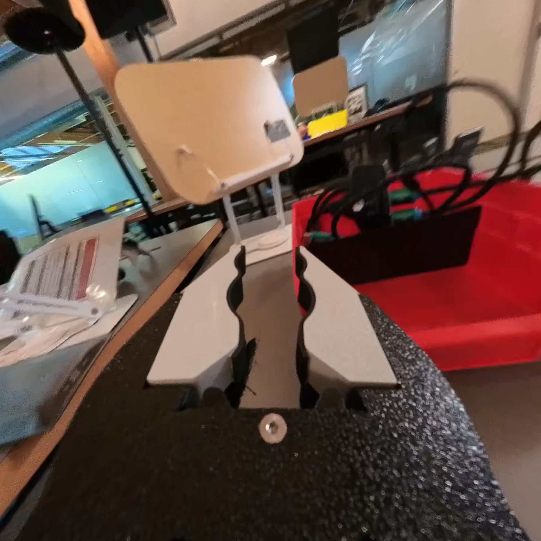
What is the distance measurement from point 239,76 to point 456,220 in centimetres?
48.6

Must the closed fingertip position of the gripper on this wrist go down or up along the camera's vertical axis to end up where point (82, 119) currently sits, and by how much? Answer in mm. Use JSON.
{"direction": "up", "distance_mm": 2469}

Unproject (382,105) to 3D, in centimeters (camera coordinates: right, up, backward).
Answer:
(101.0, 148.5, -204.7)

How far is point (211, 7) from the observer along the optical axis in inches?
112.32

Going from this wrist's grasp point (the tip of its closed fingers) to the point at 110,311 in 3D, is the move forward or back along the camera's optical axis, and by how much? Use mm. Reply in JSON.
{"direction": "forward", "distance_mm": 211}

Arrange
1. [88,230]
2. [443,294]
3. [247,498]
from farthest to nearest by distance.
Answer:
[88,230], [443,294], [247,498]

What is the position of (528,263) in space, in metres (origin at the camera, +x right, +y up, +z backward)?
(0.235, 0.007, -0.207)

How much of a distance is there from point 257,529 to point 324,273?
0.279 ft

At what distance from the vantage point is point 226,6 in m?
2.84

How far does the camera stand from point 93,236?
1.414 feet

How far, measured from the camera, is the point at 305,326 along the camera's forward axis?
0.260ft

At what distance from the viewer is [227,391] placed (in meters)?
0.23

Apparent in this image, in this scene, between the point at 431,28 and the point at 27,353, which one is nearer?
the point at 27,353

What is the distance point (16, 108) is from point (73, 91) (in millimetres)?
931

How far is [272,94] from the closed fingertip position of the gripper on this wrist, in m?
0.52

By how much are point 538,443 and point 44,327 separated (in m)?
0.59

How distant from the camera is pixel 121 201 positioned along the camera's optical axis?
4214 mm

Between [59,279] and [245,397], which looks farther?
[59,279]

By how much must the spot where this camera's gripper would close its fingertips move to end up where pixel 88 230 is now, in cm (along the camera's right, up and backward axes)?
(-35.4, 6.2, -28.9)

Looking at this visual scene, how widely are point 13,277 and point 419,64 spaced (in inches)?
179.92

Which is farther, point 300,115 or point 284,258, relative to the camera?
point 300,115

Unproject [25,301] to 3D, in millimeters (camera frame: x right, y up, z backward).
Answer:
(-289, -36, -268)

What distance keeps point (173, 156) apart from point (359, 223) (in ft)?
1.06

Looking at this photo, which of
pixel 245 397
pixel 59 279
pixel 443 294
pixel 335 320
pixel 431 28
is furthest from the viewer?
pixel 431 28

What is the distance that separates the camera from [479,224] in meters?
0.25

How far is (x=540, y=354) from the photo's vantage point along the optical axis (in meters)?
0.15

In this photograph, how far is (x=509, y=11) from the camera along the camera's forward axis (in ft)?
9.02
